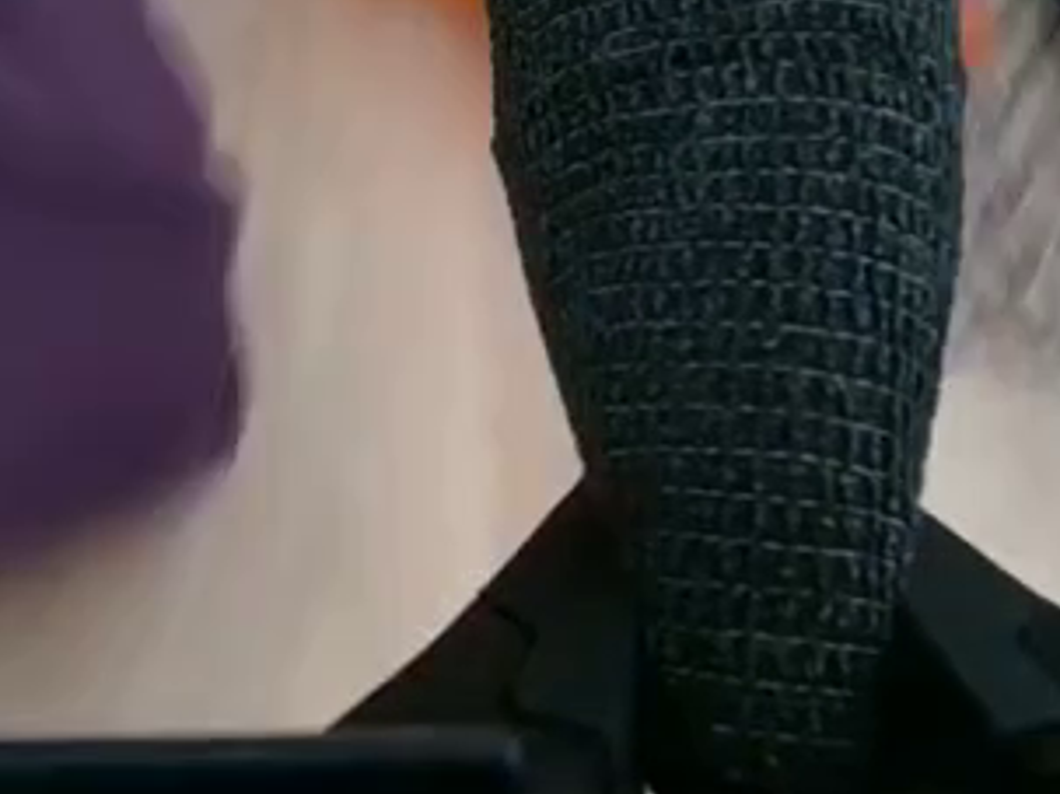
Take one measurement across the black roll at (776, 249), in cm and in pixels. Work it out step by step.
Physical size ≈ 3.2 cm
Edge pixels: (527, 265), (956, 238)
Size in the image = √((956 − 527)² + (265 − 238)²) = 430 px
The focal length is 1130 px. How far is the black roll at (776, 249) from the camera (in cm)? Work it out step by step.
Depth = focal length × physical size ÷ size in the image = 1130 × 3.2 ÷ 430 = 8.4 cm
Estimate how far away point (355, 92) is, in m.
0.275
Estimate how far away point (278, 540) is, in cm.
20.7
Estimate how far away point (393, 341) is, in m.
0.244
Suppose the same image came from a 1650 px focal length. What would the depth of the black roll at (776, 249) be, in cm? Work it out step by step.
Depth = focal length × physical size ÷ size in the image = 1650 × 3.2 ÷ 430 = 12.3 cm
